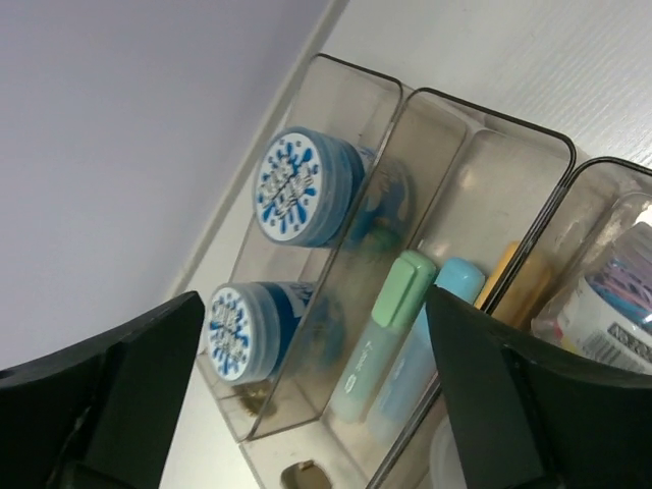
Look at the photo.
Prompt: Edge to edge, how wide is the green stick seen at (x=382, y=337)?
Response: 2.2 cm

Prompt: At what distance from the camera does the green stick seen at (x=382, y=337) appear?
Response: 23.4 cm

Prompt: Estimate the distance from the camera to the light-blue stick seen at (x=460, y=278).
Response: 19.9 cm

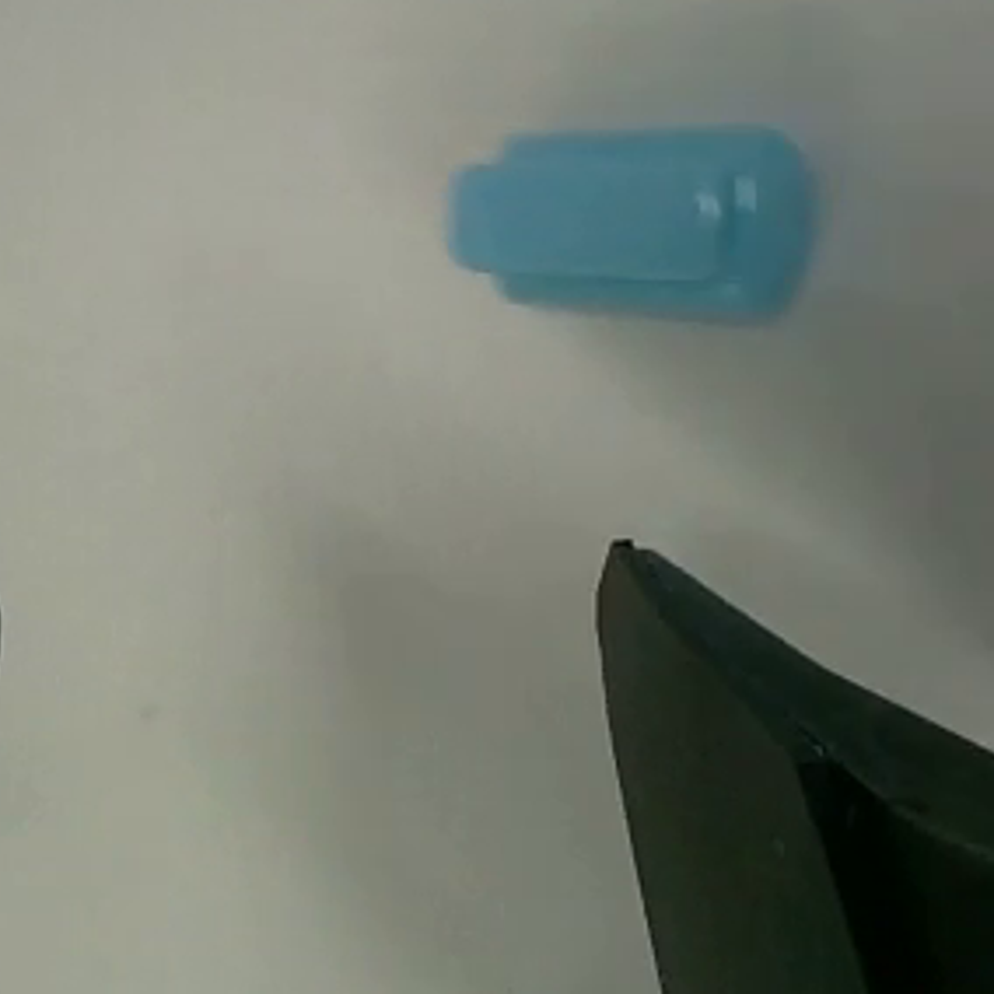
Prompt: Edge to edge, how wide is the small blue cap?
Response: 2.3 cm

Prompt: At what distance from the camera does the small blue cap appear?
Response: 17.0 cm

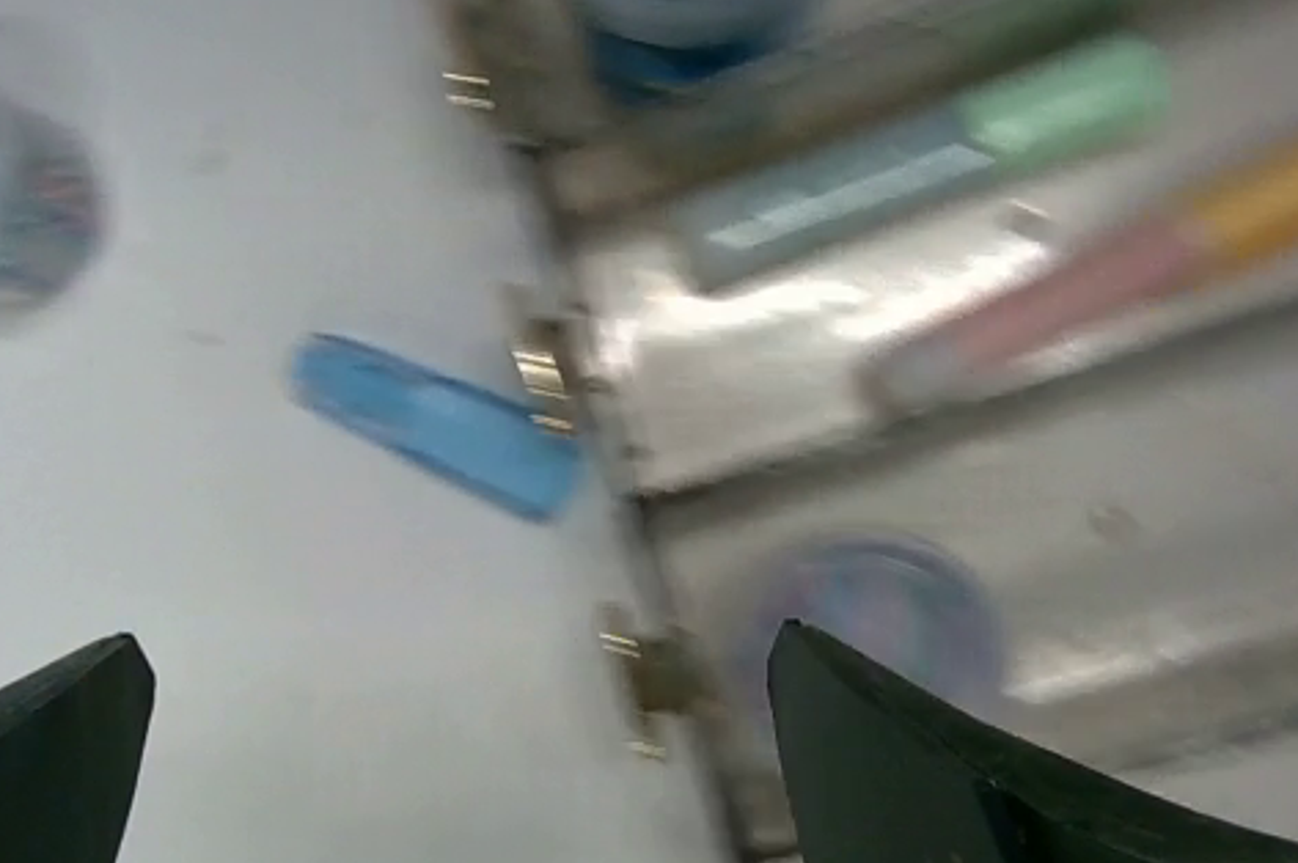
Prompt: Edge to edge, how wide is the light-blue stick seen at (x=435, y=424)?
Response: 2.6 cm

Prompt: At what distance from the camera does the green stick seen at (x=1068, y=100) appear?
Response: 24.7 cm

